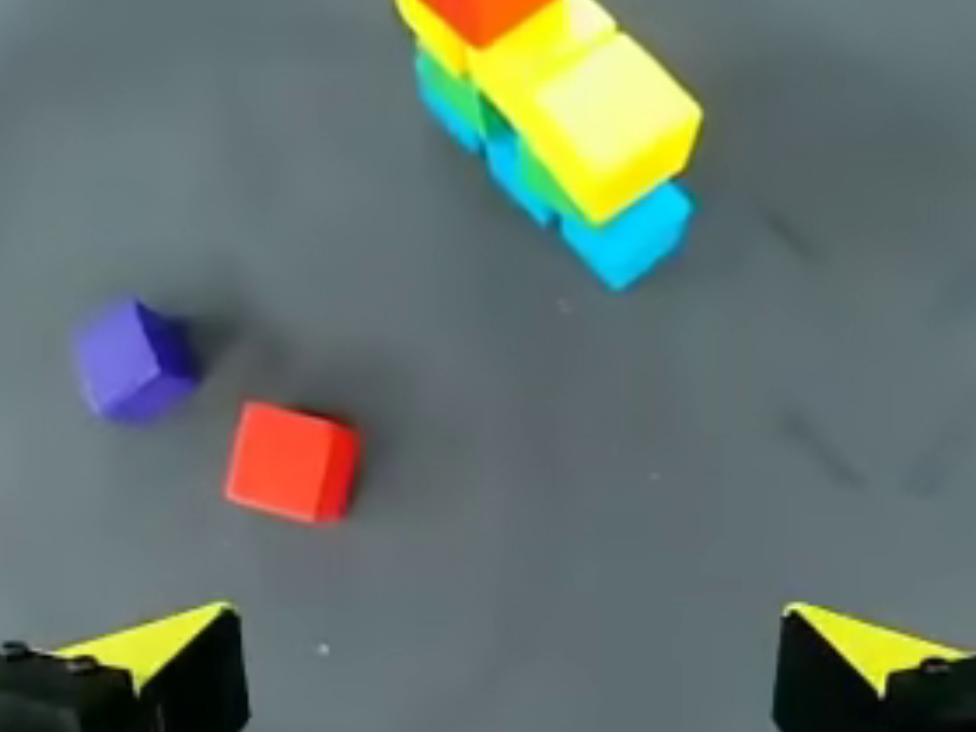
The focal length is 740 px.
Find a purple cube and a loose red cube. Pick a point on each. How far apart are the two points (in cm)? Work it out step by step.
Purple cube: pixel (134, 358), depth ≈ 21.6 cm
Loose red cube: pixel (295, 460), depth ≈ 20.8 cm
Difference in the image plane ≈ 6.7 cm
Depth difference = 21.6 - 20.8 = 0.8 cm
Total distance = √(difference in the image plane² + depth difference²) = √(6.7² + 0.8²) = 6.7 cm
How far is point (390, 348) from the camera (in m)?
0.245
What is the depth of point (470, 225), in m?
0.254
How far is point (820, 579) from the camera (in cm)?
22.3
